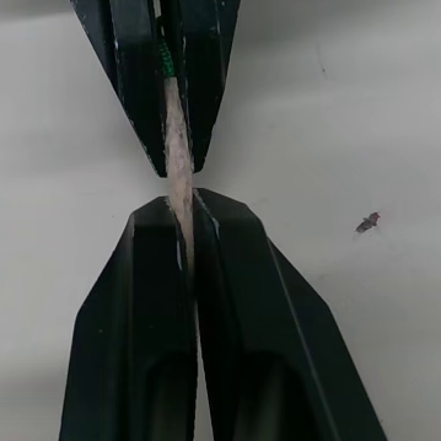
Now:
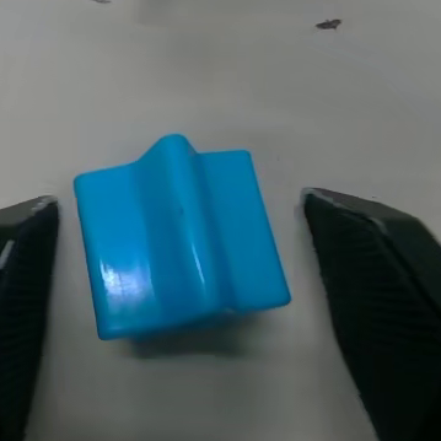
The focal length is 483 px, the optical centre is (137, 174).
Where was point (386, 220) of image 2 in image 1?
on the gripper
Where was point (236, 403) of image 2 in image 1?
out of view
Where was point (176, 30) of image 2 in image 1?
hidden
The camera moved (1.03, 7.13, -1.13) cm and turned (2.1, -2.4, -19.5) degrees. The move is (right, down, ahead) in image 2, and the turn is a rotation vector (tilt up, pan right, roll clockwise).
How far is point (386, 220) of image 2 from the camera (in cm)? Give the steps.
Same point in image 1: it moves with the camera, so can't triangulate
Depth ≈ 7.9 cm
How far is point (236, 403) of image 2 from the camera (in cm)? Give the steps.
Same point in image 1: out of view, so can't triangulate
Depth ≈ 8.7 cm
